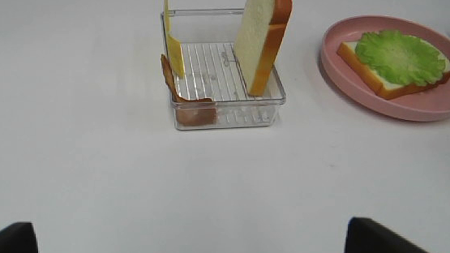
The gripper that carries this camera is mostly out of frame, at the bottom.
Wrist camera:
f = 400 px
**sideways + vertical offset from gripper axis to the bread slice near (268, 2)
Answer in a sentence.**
Move 9 cm to the right and 6 cm up.

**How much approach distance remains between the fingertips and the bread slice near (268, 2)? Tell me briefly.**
The bread slice near (268, 2): 38 cm.

